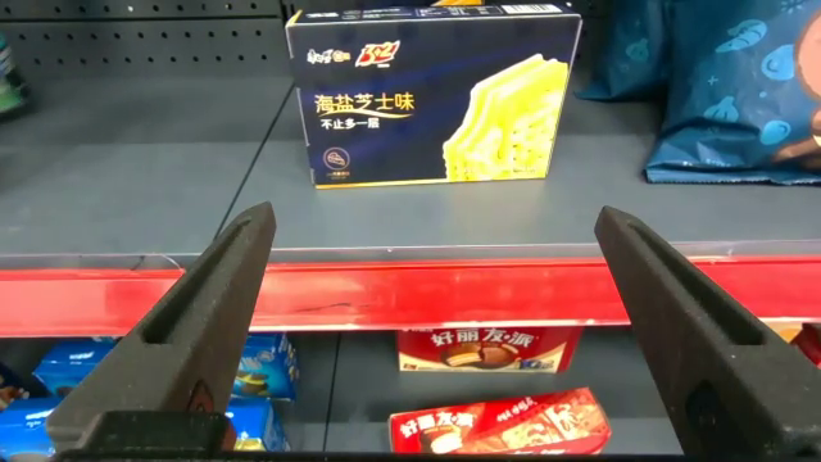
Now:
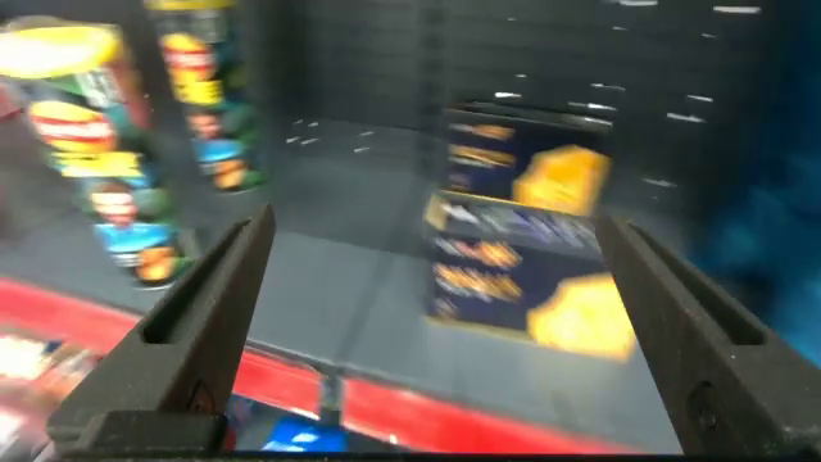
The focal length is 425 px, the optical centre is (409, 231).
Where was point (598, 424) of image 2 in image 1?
[540, 236]
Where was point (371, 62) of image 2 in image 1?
out of view
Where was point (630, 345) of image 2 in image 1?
[553, 165]
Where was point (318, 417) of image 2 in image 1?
hidden
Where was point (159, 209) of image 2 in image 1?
out of view
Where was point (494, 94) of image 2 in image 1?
out of view
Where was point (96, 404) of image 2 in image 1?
on the gripper
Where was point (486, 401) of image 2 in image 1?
[406, 244]
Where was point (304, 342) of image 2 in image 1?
[154, 239]
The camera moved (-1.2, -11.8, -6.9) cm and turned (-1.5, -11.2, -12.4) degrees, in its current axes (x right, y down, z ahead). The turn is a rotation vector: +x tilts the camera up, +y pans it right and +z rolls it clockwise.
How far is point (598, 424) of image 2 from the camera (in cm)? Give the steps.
In image 1: (540, 236)
Lens distortion: small
Without the rotation = (540, 236) rotated by (1.5, 11.2, 12.4) degrees = (634, 265)
Parallax in y = 265 - 424 = -159 px
Pixels from centre = 265 - 231 = 34 px
Depth = (focal length * move down - pixels from centre * move ahead) / parallax = (425 * (-11.8) - 34 * (-6.9)) / (-159) = (-5015 - (-234.6)) / (-159) = -4780.4 / (-159) = 30.1 cm
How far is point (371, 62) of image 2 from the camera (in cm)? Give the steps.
In image 1: out of view, so can't triangulate
Estimated depth ≈ 48.2 cm
